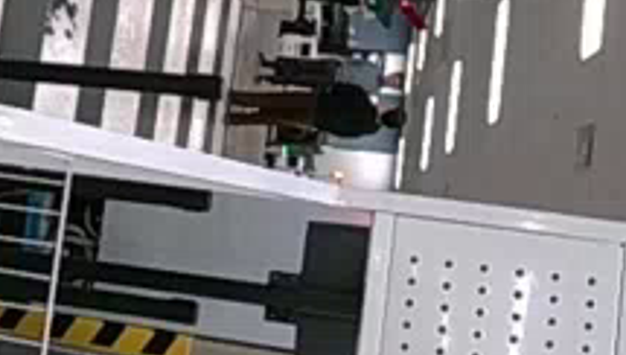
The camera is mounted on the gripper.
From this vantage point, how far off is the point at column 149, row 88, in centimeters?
170.1 centimeters.
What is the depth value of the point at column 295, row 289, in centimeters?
138.4 centimeters.
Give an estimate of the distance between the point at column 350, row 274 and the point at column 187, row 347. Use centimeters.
88.1 centimeters.
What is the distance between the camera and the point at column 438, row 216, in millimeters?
481 millimeters.
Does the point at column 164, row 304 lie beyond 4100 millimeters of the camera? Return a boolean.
False
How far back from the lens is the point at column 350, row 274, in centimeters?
147.4 centimeters.
